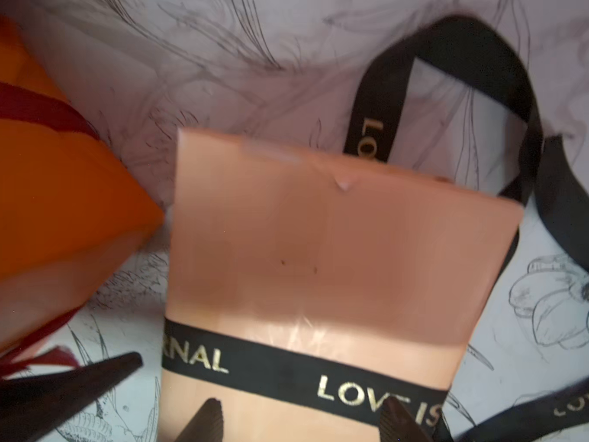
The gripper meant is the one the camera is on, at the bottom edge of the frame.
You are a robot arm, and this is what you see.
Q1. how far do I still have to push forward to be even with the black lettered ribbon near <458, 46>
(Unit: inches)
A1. 4.3 in.

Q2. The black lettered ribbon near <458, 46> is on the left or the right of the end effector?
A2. Right.

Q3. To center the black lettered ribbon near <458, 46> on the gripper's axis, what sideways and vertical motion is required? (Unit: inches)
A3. Right by 3.0 in, then up by 4.2 in.

